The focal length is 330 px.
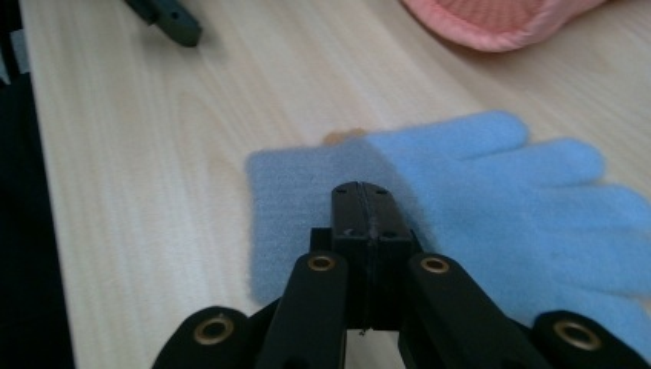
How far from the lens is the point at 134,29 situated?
0.184 meters

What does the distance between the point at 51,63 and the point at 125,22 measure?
0.148 feet

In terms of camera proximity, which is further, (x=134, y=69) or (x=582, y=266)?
(x=134, y=69)

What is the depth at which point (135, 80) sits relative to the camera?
0.167 meters

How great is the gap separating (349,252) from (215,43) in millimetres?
145

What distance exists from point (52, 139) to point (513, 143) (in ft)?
0.670

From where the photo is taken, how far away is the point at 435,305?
5.7 centimetres

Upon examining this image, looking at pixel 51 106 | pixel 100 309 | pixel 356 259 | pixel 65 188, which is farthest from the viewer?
pixel 51 106

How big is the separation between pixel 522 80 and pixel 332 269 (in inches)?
5.08

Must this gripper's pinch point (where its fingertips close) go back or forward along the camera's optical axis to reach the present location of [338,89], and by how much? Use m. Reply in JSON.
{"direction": "forward", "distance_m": 0.038}

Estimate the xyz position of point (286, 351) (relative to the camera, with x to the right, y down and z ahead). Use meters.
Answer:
(-0.006, 0.024, 0.048)

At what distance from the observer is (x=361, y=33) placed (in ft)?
0.539

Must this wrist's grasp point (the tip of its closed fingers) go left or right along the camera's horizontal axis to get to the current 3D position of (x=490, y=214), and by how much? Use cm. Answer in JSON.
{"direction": "right", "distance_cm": 3.9}

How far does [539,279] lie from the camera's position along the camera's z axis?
8.9 centimetres

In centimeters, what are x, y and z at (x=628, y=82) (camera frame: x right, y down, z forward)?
(12.6, -4.2, 13.8)

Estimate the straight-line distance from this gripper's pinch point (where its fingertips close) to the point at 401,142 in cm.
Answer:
4.0

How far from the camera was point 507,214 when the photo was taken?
0.316 ft

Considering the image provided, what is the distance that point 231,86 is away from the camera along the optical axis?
0.520 ft

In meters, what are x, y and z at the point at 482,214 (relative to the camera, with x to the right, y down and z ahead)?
(0.046, 0.009, 0.097)

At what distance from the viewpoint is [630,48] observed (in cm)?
14.5

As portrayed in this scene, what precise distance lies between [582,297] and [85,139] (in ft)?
0.650

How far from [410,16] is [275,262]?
0.135 m

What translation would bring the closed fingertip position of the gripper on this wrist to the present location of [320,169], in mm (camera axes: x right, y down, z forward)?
(-11, -12, 22)

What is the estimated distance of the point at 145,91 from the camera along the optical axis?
0.163 meters

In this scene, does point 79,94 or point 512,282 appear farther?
point 79,94

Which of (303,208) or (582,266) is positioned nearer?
(582,266)

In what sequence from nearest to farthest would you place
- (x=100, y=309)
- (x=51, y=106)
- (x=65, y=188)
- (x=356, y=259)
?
(x=356, y=259) < (x=100, y=309) < (x=65, y=188) < (x=51, y=106)
